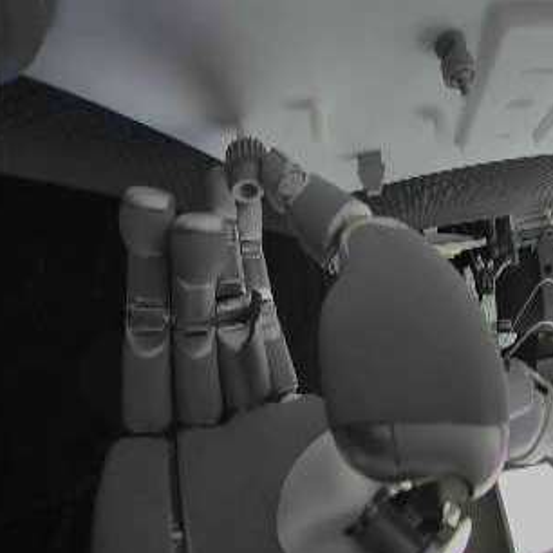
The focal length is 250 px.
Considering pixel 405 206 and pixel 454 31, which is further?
pixel 405 206

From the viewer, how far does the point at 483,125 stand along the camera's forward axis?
0.339 ft

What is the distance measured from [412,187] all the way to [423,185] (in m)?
0.01

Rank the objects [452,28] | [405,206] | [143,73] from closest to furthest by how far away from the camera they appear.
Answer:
[452,28]
[143,73]
[405,206]

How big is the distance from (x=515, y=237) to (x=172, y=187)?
1.26m

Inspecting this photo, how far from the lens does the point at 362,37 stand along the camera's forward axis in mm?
70

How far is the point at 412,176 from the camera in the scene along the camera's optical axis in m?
0.21

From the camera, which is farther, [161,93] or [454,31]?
[161,93]

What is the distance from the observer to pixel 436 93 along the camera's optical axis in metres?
0.09

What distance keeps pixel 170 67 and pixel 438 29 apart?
0.11 m

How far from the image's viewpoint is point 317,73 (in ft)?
0.30

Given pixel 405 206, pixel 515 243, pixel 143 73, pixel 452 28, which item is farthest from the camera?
pixel 515 243

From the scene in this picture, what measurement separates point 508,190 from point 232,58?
0.40 m

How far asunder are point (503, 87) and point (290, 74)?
0.10 meters

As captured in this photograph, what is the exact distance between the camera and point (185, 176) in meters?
0.19

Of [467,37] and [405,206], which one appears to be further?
[405,206]

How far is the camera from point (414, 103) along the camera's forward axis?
10.5 cm

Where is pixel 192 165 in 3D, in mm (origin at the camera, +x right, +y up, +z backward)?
(-65, 66, -172)

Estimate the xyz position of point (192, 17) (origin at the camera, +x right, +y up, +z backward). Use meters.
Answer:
(-0.030, 0.068, -0.060)

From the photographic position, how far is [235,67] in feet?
0.28

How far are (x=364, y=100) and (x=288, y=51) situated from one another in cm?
5.0

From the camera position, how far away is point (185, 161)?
165mm

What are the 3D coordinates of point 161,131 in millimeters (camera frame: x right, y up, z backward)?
(-66, 64, -119)
